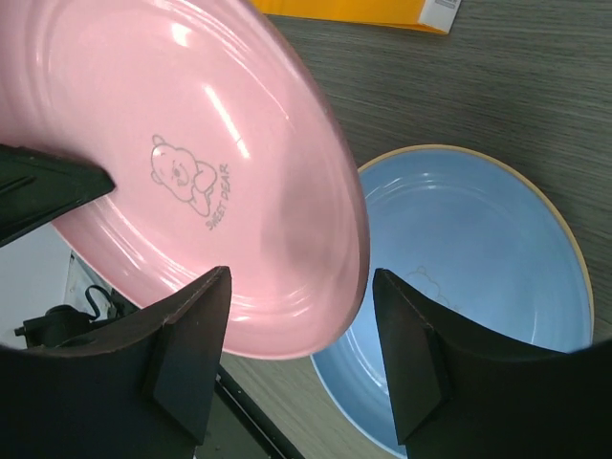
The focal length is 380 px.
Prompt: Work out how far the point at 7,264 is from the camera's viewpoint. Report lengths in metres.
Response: 0.691 m

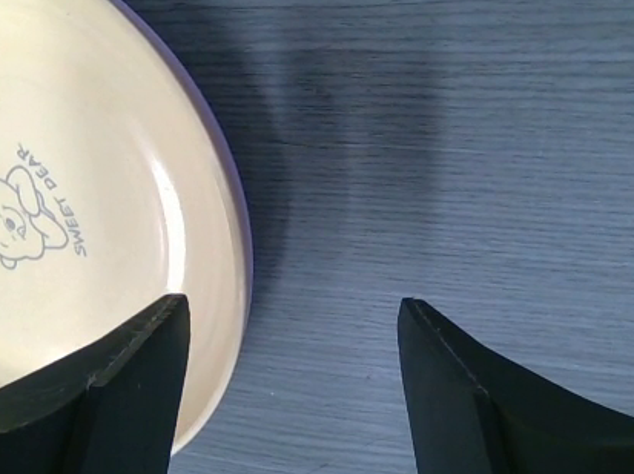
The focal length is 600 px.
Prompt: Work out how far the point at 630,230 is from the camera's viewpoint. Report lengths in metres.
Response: 0.192 m

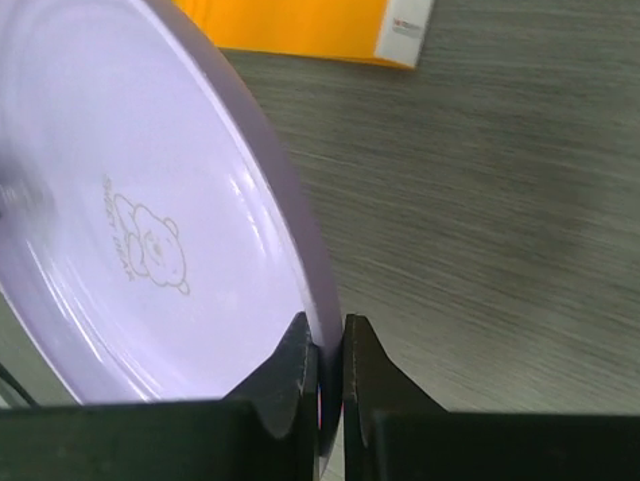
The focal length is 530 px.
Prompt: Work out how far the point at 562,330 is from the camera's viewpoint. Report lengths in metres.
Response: 0.238 m

